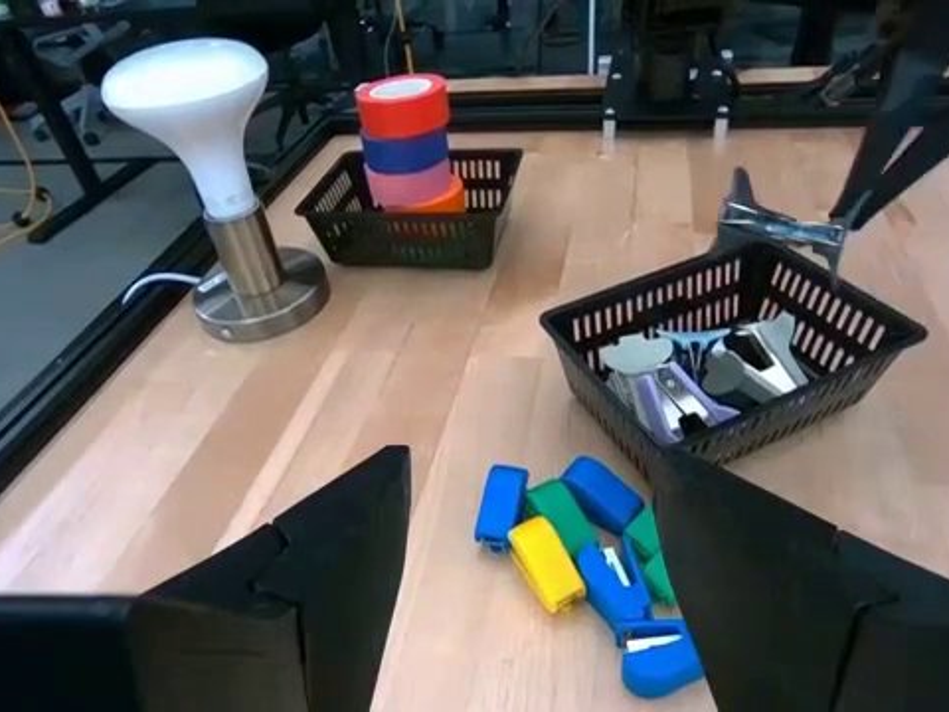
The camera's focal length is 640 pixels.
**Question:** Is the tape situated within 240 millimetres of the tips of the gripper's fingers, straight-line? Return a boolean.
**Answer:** False

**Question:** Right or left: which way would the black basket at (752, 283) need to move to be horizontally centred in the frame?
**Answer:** Left.

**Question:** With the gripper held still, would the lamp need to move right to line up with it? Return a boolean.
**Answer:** True

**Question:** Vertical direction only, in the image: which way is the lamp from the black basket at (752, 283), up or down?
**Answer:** Up.

